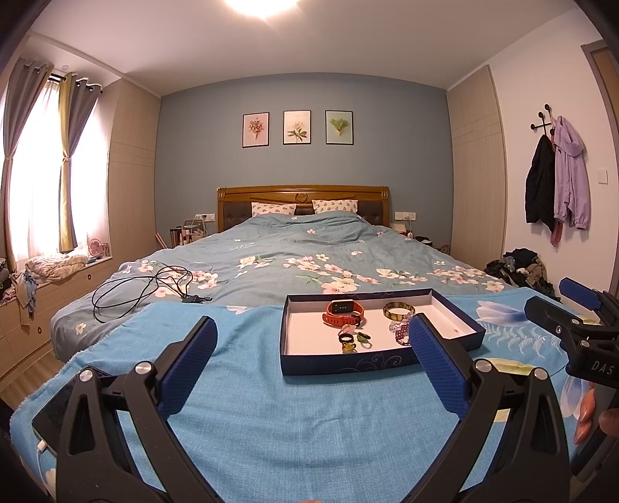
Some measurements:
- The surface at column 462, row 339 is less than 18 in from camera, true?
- yes
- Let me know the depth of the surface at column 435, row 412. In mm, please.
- roughly 179 mm
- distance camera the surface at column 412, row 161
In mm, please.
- roughly 2343 mm
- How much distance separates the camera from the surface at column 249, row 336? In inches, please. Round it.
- roughly 13 in
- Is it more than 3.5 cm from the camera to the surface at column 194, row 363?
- yes
